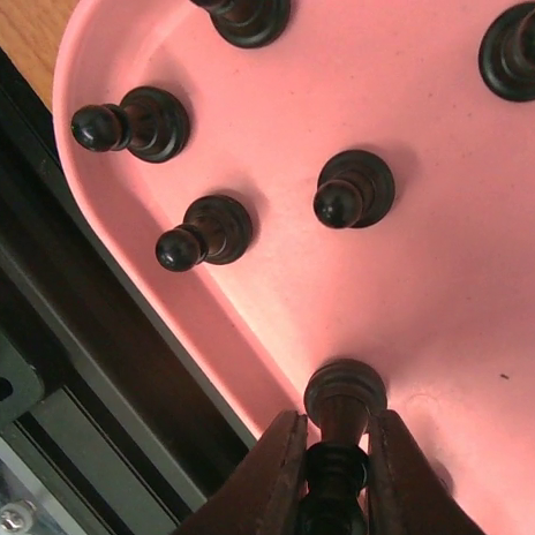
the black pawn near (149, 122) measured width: 22 millimetres
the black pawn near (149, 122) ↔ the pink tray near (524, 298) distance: 85 millimetres
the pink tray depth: 94 millimetres
